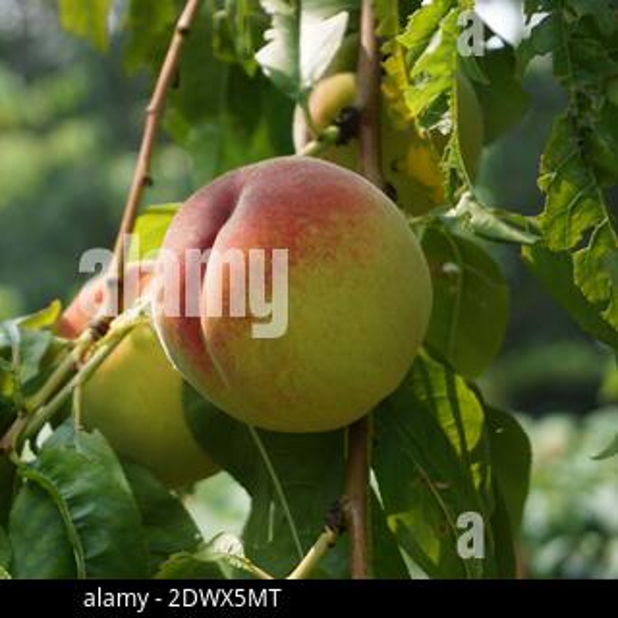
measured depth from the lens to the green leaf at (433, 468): 21 inches
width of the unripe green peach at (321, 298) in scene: 3 inches
